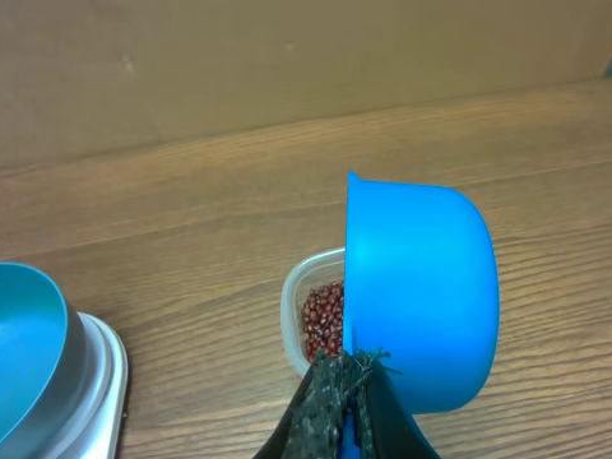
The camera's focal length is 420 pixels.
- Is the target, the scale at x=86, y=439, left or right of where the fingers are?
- left
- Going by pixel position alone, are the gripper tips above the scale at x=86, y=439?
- yes
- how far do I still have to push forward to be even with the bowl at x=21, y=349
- about 20.1 centimetres
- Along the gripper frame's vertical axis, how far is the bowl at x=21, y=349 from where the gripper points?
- down 16.9 centimetres
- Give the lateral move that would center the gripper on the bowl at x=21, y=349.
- left 29.0 centimetres
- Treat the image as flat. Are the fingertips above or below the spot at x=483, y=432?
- above
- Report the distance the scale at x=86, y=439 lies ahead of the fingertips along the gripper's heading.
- about 14.8 centimetres
